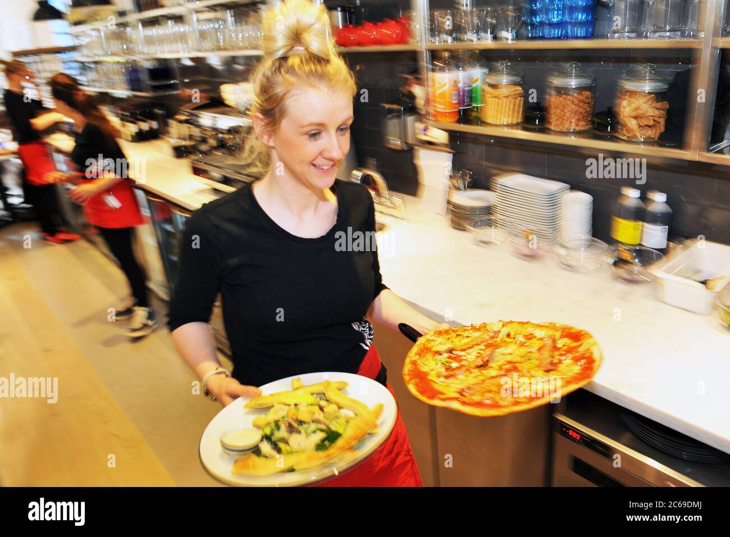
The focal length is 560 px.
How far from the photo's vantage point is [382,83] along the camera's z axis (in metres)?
2.97

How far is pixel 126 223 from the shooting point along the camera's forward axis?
3701mm

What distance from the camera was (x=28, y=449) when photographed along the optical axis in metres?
2.84

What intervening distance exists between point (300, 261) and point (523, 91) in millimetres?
1316

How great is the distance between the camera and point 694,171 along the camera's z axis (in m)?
1.88

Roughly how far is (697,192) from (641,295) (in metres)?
0.43

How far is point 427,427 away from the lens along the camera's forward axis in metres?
2.00

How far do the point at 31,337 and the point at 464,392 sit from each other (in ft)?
12.5

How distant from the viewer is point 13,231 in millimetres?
6410

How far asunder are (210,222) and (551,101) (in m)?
1.30

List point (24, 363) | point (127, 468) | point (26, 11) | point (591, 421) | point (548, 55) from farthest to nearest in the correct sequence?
point (26, 11)
point (24, 363)
point (127, 468)
point (548, 55)
point (591, 421)

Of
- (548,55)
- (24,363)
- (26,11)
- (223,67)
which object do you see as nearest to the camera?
(548,55)

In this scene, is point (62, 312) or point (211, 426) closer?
point (211, 426)

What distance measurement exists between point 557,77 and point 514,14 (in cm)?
27

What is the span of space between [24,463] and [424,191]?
2.38 metres

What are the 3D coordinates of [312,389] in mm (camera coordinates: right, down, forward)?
(-124, 287, 1320)

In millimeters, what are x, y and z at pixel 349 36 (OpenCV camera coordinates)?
(-75, -1127, 2707)

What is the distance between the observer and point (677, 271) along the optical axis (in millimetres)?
1769

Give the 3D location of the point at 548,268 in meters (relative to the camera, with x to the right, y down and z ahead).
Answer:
(0.68, 0.00, 2.07)

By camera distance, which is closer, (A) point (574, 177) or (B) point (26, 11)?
(A) point (574, 177)

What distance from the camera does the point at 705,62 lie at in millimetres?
1480

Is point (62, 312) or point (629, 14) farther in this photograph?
point (62, 312)

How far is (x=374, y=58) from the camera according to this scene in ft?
9.59
